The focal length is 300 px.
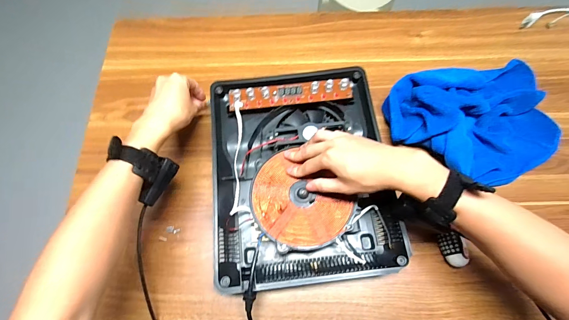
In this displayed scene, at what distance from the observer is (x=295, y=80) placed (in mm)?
538

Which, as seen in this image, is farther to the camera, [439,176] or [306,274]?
[306,274]

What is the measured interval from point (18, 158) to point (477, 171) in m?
2.011

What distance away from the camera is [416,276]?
1.490 ft

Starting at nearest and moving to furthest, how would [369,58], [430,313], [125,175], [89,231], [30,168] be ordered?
[89,231], [125,175], [430,313], [369,58], [30,168]

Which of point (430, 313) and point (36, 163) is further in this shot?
point (36, 163)

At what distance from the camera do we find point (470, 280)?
0.444 metres

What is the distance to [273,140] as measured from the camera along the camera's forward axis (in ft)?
1.622

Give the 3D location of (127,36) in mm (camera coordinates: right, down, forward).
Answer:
(-330, -259, 629)

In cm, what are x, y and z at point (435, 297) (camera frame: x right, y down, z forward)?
(22.3, 20.4, 44.3)

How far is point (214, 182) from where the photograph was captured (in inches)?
17.98

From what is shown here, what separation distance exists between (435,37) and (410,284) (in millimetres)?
485

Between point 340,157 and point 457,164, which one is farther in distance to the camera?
point 457,164

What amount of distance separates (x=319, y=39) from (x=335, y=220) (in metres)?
0.389

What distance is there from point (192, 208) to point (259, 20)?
417 millimetres

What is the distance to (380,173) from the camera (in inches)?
14.33

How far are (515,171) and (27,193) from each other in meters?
1.937

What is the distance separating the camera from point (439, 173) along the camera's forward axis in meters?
0.347

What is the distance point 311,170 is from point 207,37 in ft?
1.315

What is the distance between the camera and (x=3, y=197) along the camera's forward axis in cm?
139.0

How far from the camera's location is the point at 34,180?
1.601 meters

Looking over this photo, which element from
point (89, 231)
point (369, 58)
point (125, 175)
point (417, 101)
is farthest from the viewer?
point (369, 58)

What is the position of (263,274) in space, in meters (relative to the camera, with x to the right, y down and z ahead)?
(-0.032, 0.171, 0.449)
